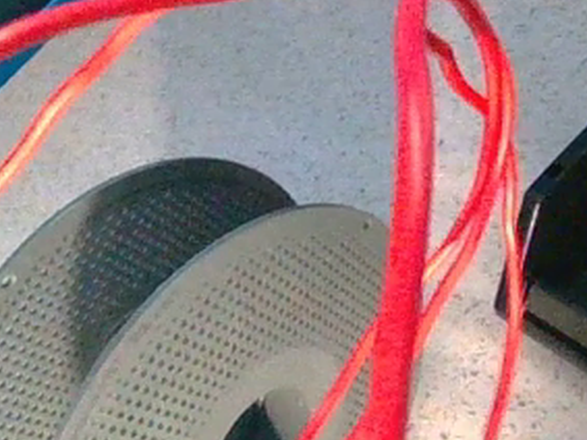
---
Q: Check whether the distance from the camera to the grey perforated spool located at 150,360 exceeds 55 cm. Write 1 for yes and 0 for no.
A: 0
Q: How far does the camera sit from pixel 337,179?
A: 52.0 cm
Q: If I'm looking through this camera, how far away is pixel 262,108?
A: 58.9 cm
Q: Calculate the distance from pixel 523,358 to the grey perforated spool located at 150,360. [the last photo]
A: 21.9 cm
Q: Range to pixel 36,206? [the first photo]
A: 62.8 cm
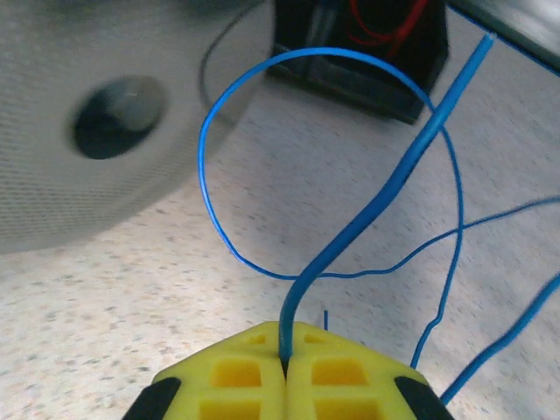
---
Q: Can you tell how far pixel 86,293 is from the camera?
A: 22.5 cm
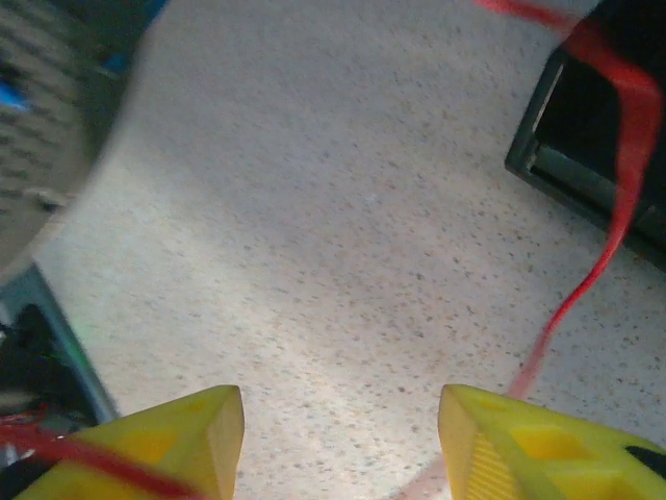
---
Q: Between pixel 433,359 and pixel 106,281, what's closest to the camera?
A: pixel 433,359
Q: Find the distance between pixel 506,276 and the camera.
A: 25.1 cm
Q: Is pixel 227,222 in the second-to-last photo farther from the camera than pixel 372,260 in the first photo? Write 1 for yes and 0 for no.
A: 0
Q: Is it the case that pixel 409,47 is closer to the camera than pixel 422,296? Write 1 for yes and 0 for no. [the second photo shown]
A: 0
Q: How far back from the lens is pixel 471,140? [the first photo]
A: 49.2 cm
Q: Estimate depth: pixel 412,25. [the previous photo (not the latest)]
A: 38.2 cm
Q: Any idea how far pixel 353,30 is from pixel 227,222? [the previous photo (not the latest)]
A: 28.3 cm
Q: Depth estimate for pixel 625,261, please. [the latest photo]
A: 22.4 cm
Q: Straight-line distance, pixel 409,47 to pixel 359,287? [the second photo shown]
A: 27.8 cm
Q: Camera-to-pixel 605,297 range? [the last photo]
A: 22.3 cm
